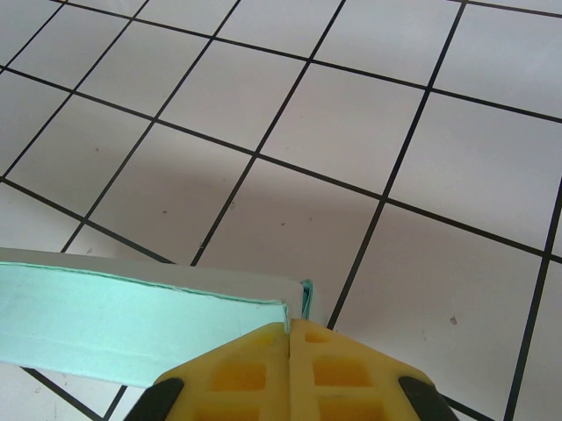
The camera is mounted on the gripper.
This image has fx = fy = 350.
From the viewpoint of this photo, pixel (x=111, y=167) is 28 centimetres away.
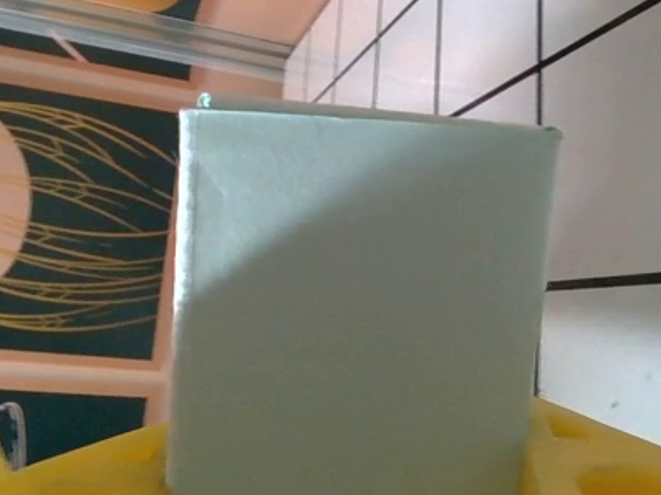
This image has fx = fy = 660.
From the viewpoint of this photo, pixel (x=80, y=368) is 75 centimetres away.
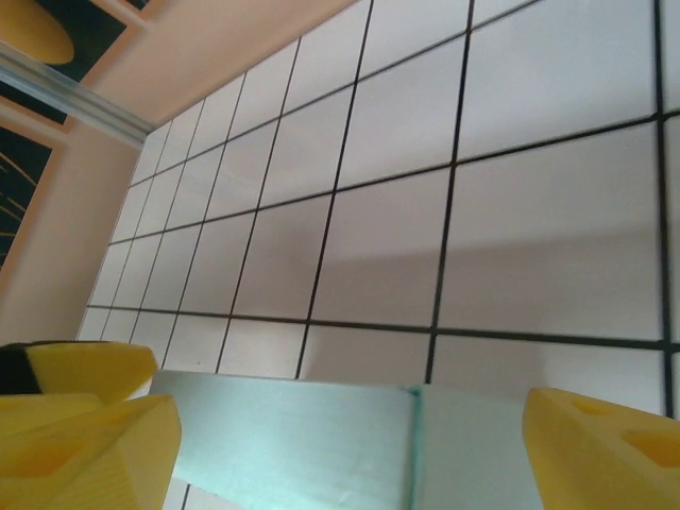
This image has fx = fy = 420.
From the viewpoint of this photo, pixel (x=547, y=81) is 23 centimetres away.
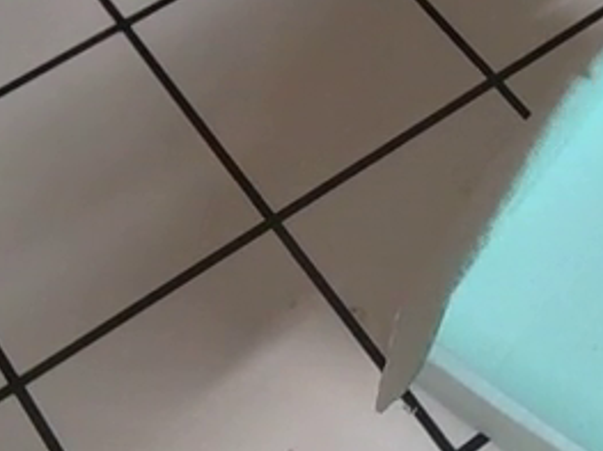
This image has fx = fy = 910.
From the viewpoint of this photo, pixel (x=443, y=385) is 27 centimetres away.
